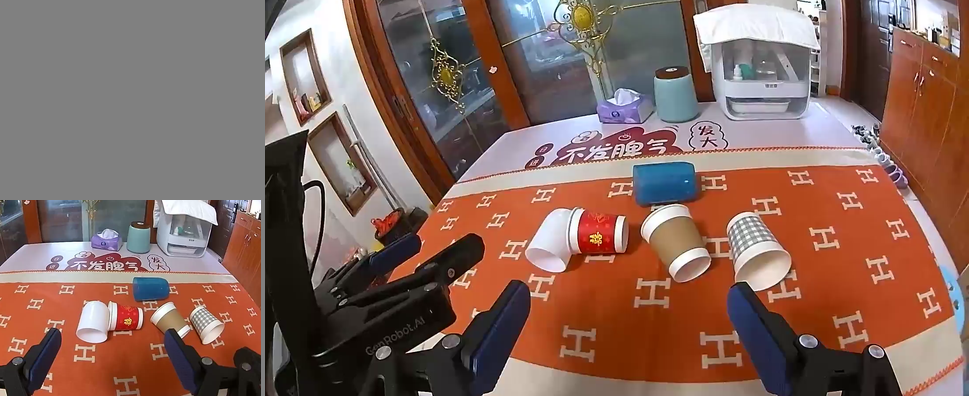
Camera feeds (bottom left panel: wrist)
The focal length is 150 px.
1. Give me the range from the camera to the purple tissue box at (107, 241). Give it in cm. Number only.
69.7
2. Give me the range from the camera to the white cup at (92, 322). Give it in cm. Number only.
31.3
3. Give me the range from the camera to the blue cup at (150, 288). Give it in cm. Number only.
43.0
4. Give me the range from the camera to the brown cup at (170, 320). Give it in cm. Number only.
32.4
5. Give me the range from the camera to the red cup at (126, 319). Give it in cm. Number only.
33.1
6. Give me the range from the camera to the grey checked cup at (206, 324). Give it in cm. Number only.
31.0
